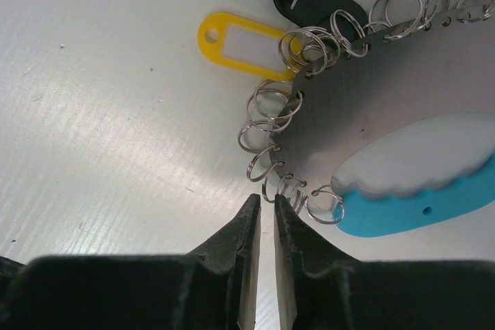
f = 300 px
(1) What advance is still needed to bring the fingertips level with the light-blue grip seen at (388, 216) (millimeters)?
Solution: about 8 millimeters
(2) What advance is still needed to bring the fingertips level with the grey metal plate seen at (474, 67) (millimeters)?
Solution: about 49 millimeters
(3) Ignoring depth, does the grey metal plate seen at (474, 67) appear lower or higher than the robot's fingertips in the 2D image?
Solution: higher
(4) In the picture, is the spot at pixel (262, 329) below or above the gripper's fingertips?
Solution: below
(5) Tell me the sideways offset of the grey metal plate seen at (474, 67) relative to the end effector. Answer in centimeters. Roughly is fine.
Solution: right 10 centimeters
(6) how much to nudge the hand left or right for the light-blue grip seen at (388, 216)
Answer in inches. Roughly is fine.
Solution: right 3 inches
